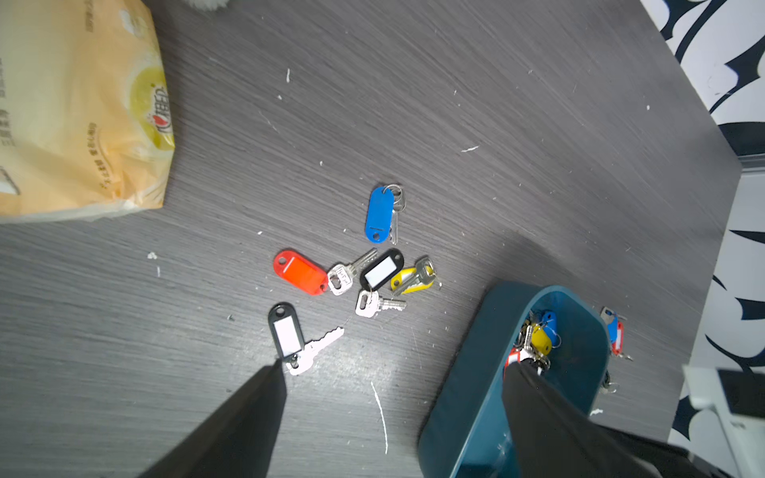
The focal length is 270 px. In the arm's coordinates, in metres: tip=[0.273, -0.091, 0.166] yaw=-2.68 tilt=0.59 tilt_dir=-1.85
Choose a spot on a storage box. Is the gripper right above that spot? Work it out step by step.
Storage box: at (463, 393)
Spot straight below the gripper: (316, 285)
Error right in the picture ≈ 0.132 m
Error up in the picture ≈ -0.103 m
Picture right, in the arm's axes = (cos(yaw), sin(yaw)) = (cos(-2.68), sin(-2.68)) = (-0.895, -0.445)
Picture up, in the arm's axes = (-sin(yaw), cos(yaw)) = (0.445, -0.895)
Move = error right × picture right + error up × picture up = 0.132 × (-0.895, -0.445) + (-0.103) × (0.445, -0.895) = (-0.164, 0.033) m
New position = tip + move = (0.273, -0.091) + (-0.164, 0.033) = (0.109, -0.058) m
Length of the move = √((-0.164)² + 0.033²) = 0.167 m
Lined up (within 0.02 m)? 0.167 ≥ 0.02, so no
